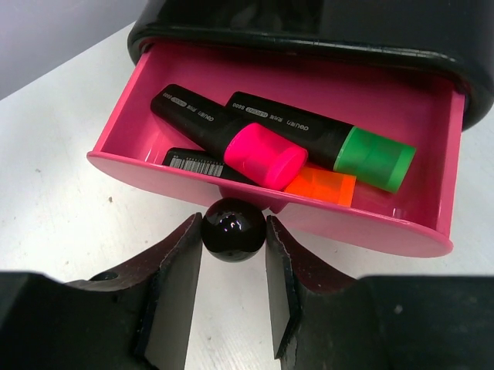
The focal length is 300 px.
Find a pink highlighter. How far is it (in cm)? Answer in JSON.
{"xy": [263, 156], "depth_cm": 13.6}
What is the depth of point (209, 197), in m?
0.159
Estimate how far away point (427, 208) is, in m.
0.131
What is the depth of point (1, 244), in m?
0.348
